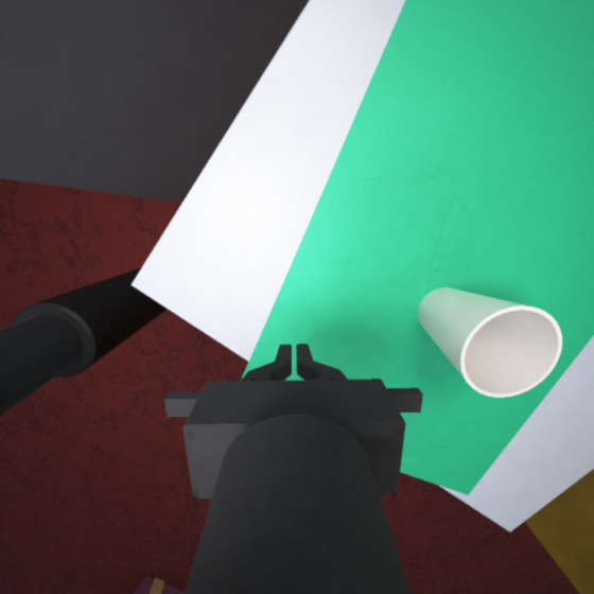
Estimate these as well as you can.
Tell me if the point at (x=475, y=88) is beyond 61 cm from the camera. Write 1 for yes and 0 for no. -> 0
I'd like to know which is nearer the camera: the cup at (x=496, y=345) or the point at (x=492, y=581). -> The cup at (x=496, y=345) is nearer the lens.
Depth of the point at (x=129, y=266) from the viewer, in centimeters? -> Maybe 113.4 cm.
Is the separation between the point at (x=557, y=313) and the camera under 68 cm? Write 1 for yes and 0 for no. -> 1
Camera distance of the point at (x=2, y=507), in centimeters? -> Close to 147.7 cm.
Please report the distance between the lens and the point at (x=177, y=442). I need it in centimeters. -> Roughly 138.4 cm.
